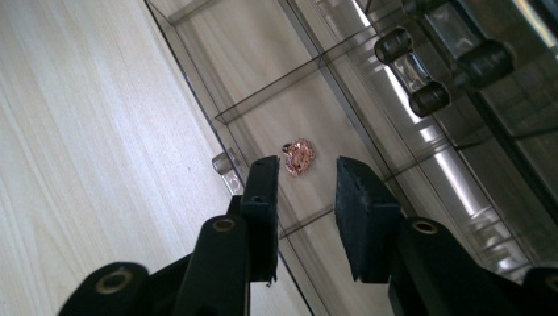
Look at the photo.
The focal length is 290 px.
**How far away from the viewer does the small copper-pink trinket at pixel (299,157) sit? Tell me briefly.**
Approximately 160 mm.

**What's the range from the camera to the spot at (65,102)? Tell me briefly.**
The spot at (65,102) sits about 181 mm away.

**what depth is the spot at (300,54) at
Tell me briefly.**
It's about 169 mm away.

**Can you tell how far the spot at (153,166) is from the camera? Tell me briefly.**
The depth is 172 mm.

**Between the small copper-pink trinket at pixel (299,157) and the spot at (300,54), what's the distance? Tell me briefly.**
Roughly 61 mm in a straight line.

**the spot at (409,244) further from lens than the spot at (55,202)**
no

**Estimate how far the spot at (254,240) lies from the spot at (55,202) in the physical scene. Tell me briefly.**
I get 165 mm.

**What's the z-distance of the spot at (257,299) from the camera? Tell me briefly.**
The depth is 159 mm.

